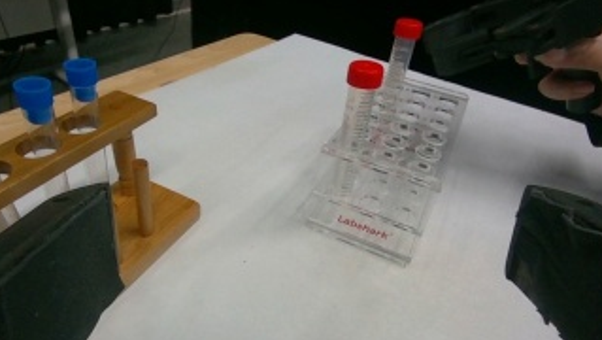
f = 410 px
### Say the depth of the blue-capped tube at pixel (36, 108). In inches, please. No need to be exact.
7 in

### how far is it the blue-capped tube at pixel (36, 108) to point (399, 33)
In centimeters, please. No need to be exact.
27 cm

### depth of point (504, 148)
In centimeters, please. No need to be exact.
45 cm

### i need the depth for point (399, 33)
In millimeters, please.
343 mm

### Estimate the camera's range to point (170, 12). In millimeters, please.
2520 mm

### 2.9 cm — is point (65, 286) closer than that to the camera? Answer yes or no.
no

